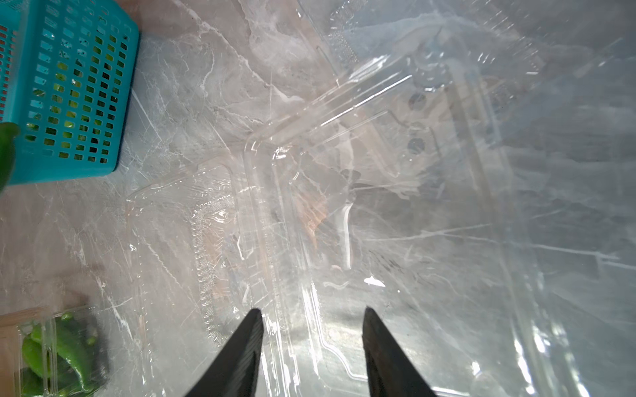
- which way does the container at (358, 210) need to move to get to the teal basket at (69, 43)? left or right?
= left
- Relative to the photo, should the teal basket at (69, 43) be pushed down or up so it arrives at the container at (358, 210)?
= down
- Is 88 mm of forward travel enough to carry the fingertips beyond the point where they line up with the teal basket at (69, 43)? Yes or no?
= No
